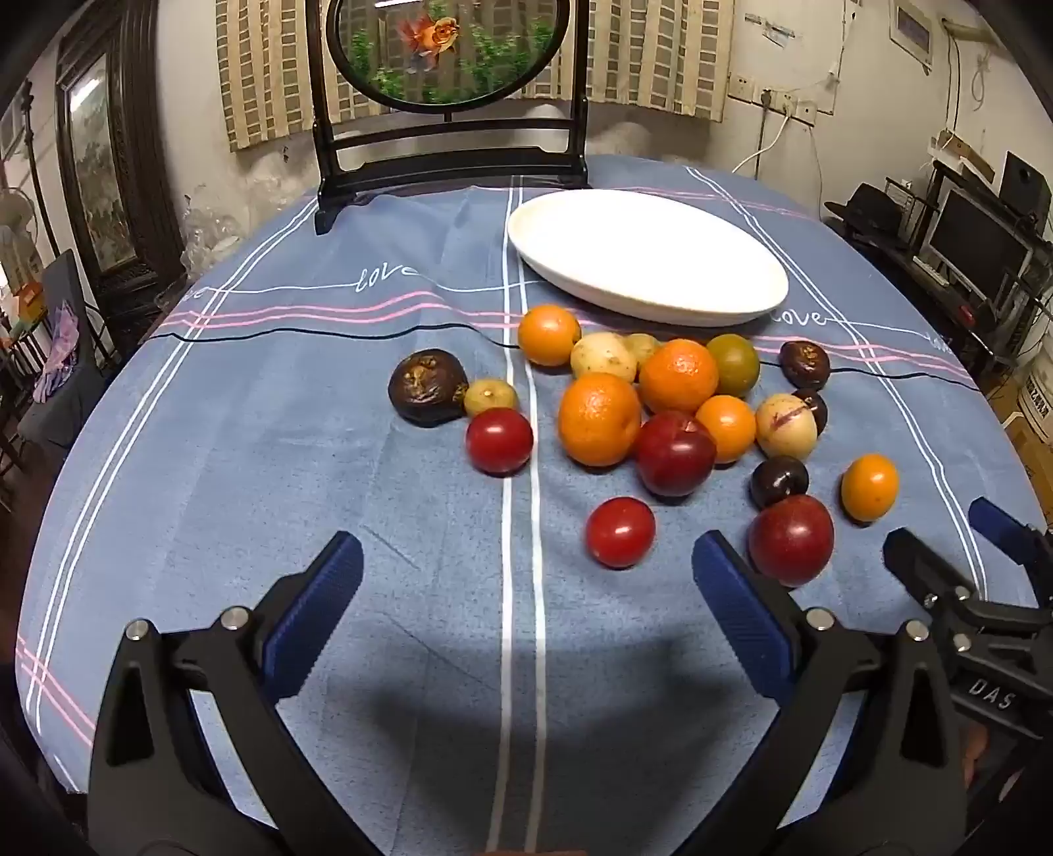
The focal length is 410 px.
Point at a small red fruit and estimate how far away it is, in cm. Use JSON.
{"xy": [499, 438], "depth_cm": 18.3}
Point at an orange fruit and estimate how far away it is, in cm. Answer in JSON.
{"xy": [601, 405], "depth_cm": 17.9}
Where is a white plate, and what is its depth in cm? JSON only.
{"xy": [659, 259], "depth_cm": 34.6}
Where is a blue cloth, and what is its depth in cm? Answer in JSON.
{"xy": [217, 465], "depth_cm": 19.1}
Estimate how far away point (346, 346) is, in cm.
26.0
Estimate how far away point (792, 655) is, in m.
0.056
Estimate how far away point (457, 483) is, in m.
0.190
